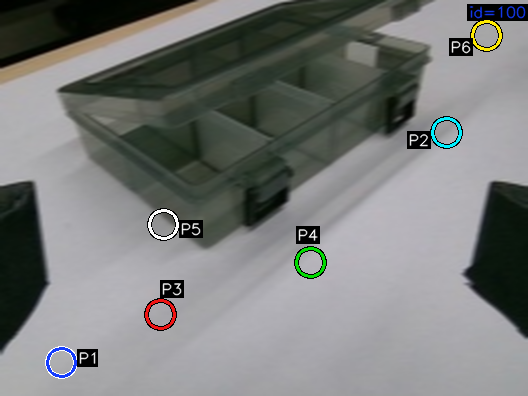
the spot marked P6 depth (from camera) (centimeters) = 40.9
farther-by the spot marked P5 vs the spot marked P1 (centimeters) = 6.0
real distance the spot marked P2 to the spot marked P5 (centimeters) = 18.7
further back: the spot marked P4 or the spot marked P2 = spot marked P2
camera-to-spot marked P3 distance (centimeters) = 18.7
